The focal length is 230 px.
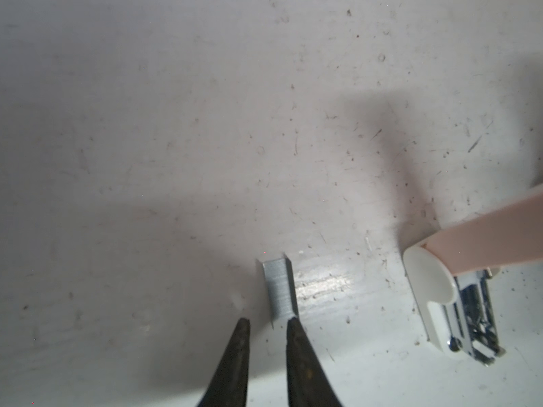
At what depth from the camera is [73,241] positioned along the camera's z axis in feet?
0.297

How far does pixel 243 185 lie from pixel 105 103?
63 millimetres

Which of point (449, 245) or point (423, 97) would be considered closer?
point (449, 245)

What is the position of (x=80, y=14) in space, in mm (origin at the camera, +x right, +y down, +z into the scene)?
(-74, -69, 86)

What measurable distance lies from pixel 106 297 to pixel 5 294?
0.116 ft

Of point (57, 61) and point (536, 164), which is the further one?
point (536, 164)

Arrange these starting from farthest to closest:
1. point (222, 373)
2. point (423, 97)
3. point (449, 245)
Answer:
point (423, 97), point (449, 245), point (222, 373)

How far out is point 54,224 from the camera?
8.9 centimetres

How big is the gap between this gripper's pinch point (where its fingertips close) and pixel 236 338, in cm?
1.8

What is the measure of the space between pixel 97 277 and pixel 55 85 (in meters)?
0.072

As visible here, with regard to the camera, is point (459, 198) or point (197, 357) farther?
point (459, 198)

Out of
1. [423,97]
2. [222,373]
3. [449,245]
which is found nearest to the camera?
[222,373]

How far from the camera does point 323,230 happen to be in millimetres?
110

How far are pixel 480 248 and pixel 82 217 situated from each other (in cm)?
14.6

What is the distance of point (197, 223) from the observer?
0.099 meters

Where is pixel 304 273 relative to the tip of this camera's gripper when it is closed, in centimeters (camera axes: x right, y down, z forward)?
(1.8, -1.8, 1.5)

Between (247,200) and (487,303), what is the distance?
0.378 ft

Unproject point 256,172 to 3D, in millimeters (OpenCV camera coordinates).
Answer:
(-7, -13, 102)

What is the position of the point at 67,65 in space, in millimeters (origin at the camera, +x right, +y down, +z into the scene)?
(-79, -50, 86)

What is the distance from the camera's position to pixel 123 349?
0.317ft

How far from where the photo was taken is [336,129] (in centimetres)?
10.7

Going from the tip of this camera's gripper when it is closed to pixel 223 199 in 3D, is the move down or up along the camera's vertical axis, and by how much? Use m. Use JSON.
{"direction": "up", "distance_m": 0.051}

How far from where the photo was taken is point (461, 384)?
0.131 meters

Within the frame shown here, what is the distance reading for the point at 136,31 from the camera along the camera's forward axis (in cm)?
9.0

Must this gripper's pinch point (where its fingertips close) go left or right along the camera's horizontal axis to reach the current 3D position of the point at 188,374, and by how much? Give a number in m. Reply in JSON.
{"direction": "left", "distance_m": 0.034}

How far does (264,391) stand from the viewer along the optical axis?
11.0cm

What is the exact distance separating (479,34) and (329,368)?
17.7cm
